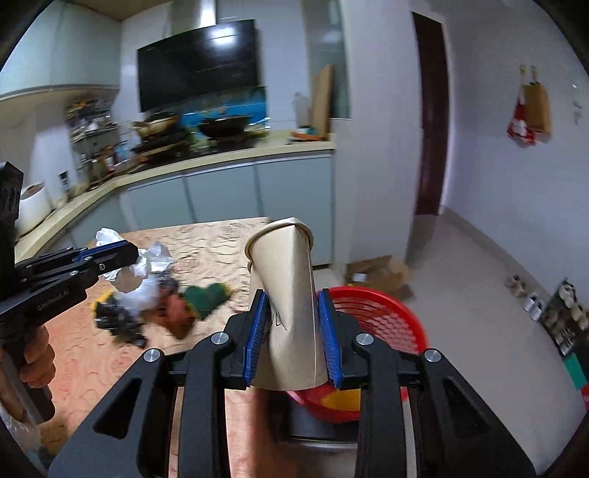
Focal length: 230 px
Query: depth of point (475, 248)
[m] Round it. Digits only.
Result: 1.42
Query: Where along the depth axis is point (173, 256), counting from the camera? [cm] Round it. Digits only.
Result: 45
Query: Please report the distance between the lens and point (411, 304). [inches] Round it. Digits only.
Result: 43
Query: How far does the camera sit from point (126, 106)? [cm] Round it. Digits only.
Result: 111
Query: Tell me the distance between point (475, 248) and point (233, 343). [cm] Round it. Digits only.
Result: 204
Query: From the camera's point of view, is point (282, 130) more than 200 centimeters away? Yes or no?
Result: no
